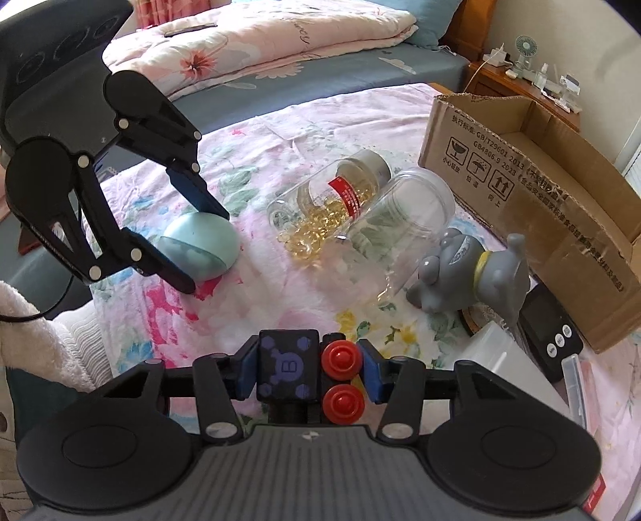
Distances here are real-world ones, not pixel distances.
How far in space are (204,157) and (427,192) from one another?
21.3cm

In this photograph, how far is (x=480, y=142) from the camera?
0.191 meters

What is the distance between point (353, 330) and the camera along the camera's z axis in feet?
0.584

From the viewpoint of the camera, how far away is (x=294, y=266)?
203 mm

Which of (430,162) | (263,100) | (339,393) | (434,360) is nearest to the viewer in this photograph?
(339,393)

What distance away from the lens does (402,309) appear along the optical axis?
0.610ft

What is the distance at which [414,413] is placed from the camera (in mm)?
64

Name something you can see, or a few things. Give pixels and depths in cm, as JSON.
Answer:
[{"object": "black timer", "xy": [551, 325], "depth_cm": 17.0}, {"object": "bed", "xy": [261, 48], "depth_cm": 55.5}, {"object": "black cube toy", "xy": [289, 369], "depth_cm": 12.5}]

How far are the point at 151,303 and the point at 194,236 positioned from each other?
55 mm

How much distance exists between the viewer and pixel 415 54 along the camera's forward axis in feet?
2.557

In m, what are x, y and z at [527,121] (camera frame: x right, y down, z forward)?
(0.313, -0.222, 0.304)

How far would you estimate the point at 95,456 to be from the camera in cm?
3.9

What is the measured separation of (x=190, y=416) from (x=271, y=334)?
74 mm

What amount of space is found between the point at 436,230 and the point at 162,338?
0.618 feet

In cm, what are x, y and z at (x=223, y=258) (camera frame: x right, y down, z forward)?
(-5.5, -1.1, 18.6)

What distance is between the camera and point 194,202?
0.202m

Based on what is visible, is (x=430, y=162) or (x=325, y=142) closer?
(x=430, y=162)

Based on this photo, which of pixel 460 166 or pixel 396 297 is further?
pixel 460 166
